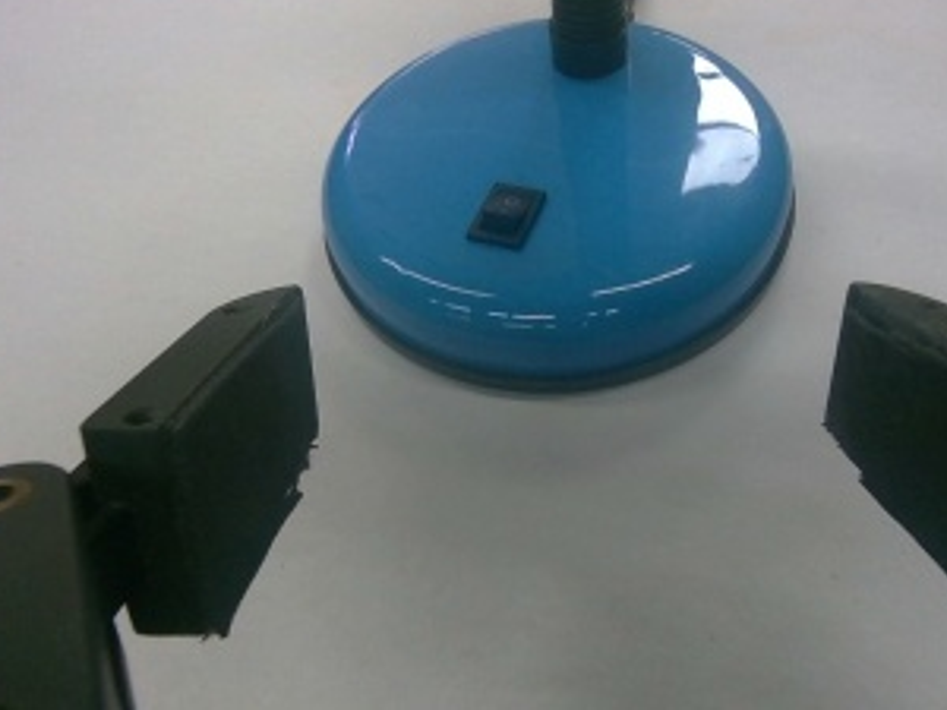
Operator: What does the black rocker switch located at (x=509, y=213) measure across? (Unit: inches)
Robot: Roughly 0.6 inches.
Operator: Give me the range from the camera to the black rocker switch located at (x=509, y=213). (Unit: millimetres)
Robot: The depth is 176 millimetres.
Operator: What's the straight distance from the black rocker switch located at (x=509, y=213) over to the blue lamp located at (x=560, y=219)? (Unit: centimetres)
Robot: Somewhere around 1.4 centimetres.
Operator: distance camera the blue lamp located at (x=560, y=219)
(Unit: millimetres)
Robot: I'd say 179 millimetres.
